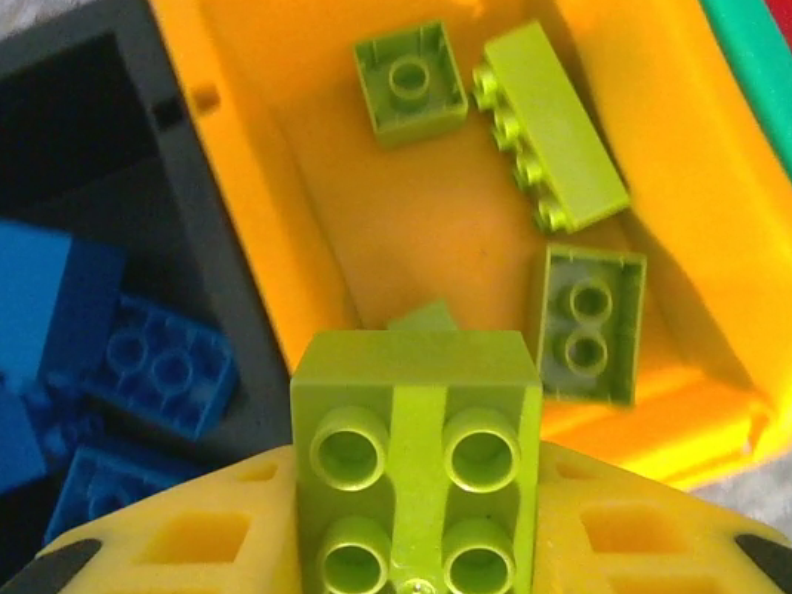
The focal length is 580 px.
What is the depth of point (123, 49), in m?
0.138
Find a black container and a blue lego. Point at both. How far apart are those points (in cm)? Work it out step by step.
Black container: at (59, 126), depth ≈ 16.9 cm
Blue lego: at (27, 302), depth ≈ 15.3 cm
Offset in the image plane ≈ 5.1 cm
Depth offset = 16.9 - 15.3 = 1.6 cm
Straight-line distance = √(offset in the image plane² + depth offset²) = √(5.1² + 1.6²) = 5.3 cm
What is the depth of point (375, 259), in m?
0.205
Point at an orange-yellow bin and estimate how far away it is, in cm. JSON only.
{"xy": [358, 233], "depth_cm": 20.5}
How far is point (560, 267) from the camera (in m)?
0.186
